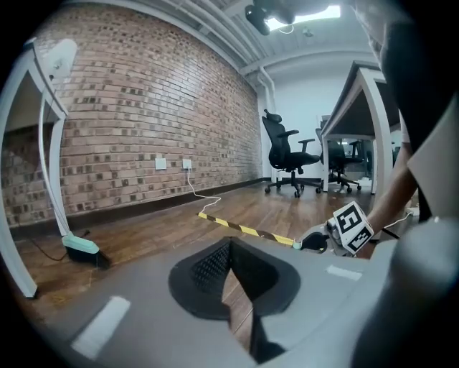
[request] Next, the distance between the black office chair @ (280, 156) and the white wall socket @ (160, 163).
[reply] That's roughly 125.8 cm.
